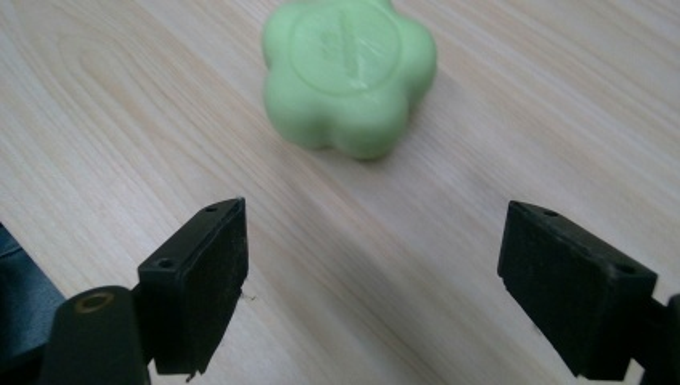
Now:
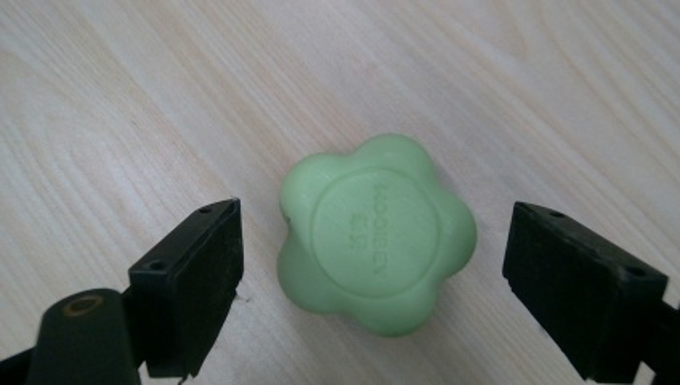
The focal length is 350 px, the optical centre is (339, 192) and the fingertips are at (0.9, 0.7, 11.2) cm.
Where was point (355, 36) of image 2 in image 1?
out of view
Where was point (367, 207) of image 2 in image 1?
[335, 27]
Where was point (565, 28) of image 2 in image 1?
out of view
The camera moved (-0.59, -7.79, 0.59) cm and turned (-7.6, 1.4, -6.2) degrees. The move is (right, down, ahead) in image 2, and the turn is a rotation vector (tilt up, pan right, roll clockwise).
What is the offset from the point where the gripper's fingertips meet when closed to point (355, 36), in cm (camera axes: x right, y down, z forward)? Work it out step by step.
Match in image 1: out of view, so can't triangulate
Estimated depth ≈ 14.8 cm
Right of the camera = (x − centre x) × depth / focal length = (355 − 339) × 14.8 / 350 = 0.7 cm
Down from the camera = (y − centre y) × depth / focal length = (36 − 192) × 14.8 / 350 = -6.6 cm
From the fingertips = (right, down, depth) − fingertips = (0.7, -6.6, 14.8) − (0.9, 0.7, 11.2) = (-0.2, -7.3, 3.6) cm
Between the fingers? no
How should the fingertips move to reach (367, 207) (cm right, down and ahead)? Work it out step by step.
Match in image 1: (335, 27)
Lens distortion: small
Without the rotation = (335, 27) rotated by (7.6, -1.4, 6.2) degrees = (348, -34)
Shift in y = -34 − 207 = -241 px
Pixels from centre = -34 − 192 = -226 px
Depth = (focal length × move down − pixels from centre × move ahead) / shift = (350 × (-7.79) − (-226) × 0.59) / (-241) = (-2726.5 − (-133.34)) / (-241) = -2593.16 / (-241) = 10.8 cm
Right of the camera = (x − centre x) × depth / focal length = (367 − 339) × 10.8 / 350 = 0.9 cm
Down from the camera = (y − centre y) × depth / focal length = (207 − 192) × 10.8 / 350 = 0.5 cm
From the fingertips = (right, down, depth) − fingertips = (0.9, 0.5, 10.8) − (0.9, 0.7, 11.2) = (0.0, -0.2, -0.4) cm
Between the fingers? yes
